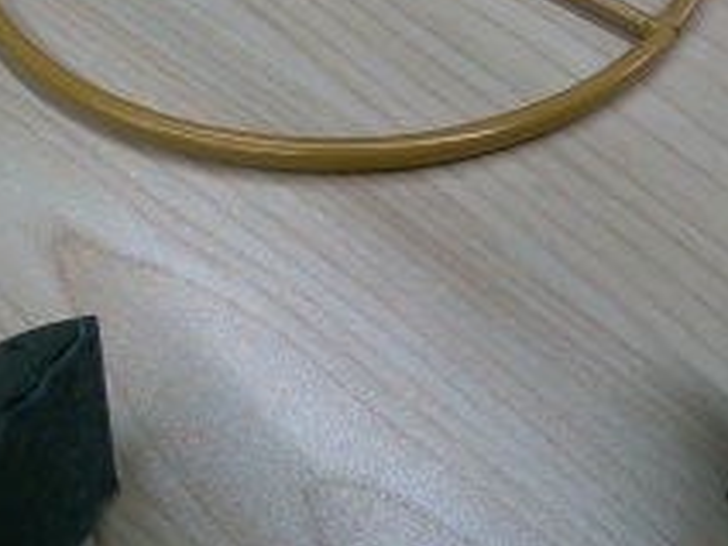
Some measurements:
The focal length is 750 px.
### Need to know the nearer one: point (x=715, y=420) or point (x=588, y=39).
In this photo, of point (x=715, y=420) and point (x=588, y=39), the one closer to the camera is point (x=715, y=420).

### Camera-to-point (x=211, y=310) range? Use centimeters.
The photo places point (x=211, y=310) at a depth of 11.3 centimetres.

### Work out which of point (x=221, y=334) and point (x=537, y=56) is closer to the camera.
Between point (x=221, y=334) and point (x=537, y=56), the one closer to the camera is point (x=221, y=334).

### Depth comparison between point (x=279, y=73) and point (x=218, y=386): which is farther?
Comparing how far point (x=279, y=73) and point (x=218, y=386) are from the camera, the farther is point (x=279, y=73).

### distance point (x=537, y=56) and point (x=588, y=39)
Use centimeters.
The distance from point (x=537, y=56) to point (x=588, y=39) is 1.1 centimetres.

